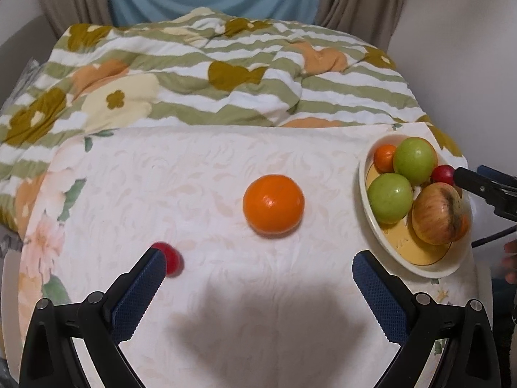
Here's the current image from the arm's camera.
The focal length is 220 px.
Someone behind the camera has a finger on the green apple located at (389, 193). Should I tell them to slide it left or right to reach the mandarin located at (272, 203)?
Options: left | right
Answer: left
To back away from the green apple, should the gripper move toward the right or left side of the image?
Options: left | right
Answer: left
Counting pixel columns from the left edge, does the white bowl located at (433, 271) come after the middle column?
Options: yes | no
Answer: yes
